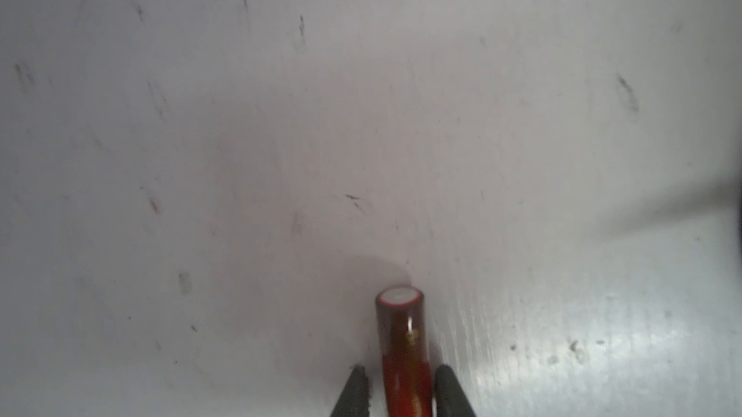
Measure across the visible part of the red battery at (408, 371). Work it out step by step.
Actual span ≈ 1.2 cm
Opposite edges: (383, 374), (430, 370)
Apparent span = √((430 − 383)² + (374 − 370)²) = 47 px
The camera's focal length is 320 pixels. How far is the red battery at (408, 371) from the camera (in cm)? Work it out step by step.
Depth = focal length × actual span / apparent span = 320 × 1.2 / 47 = 8.2 cm
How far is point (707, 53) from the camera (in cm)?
7.8
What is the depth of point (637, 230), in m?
0.086
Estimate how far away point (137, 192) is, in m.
0.097
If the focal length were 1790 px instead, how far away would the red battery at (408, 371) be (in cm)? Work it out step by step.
Depth = focal length × actual span / apparent span = 1790 × 1.2 / 47 = 45.7 cm
